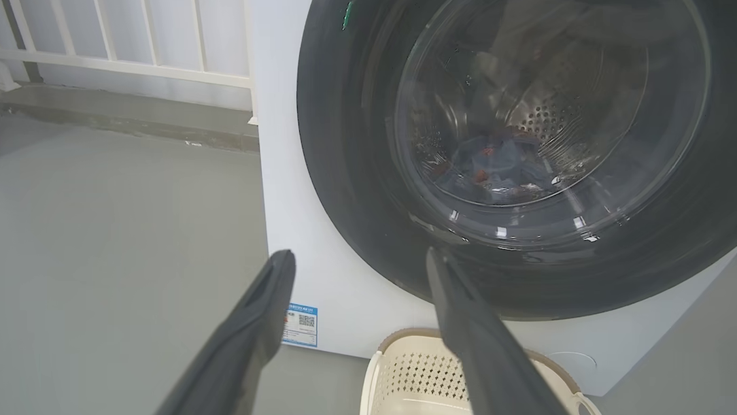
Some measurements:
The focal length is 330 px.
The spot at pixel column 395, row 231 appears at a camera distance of 38.6 cm.
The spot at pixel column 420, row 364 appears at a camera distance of 51.3 cm.
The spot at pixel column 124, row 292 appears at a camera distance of 65.5 cm.
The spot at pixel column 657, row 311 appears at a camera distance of 43.9 cm.
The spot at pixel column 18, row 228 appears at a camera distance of 76.7 cm.
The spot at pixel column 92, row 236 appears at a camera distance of 76.8 cm.
